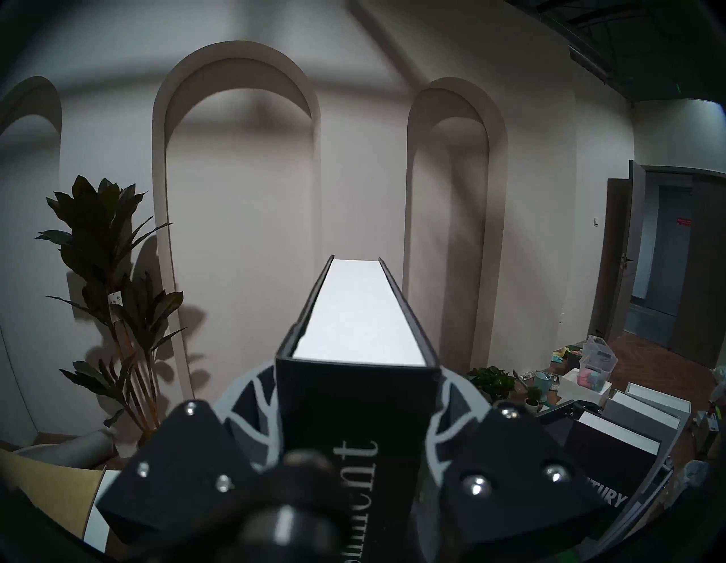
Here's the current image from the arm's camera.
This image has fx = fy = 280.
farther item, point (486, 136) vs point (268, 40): point (486, 136)
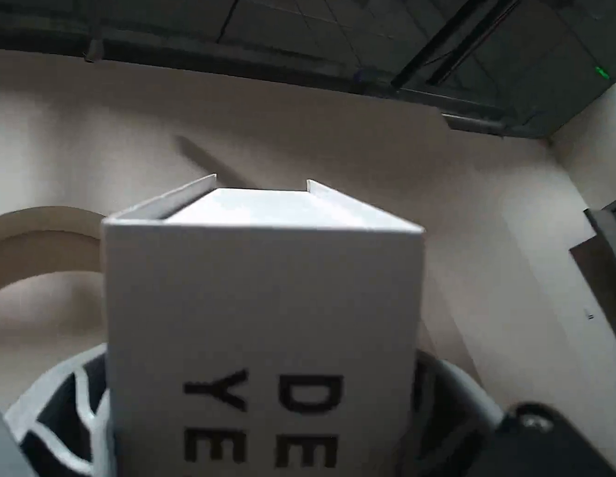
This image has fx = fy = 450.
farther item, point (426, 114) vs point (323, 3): point (426, 114)
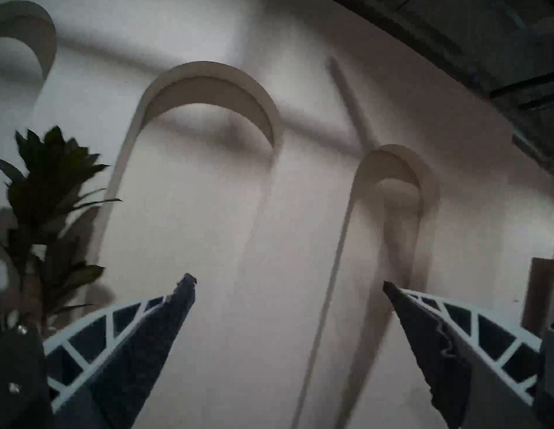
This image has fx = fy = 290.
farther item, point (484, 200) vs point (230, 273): point (484, 200)
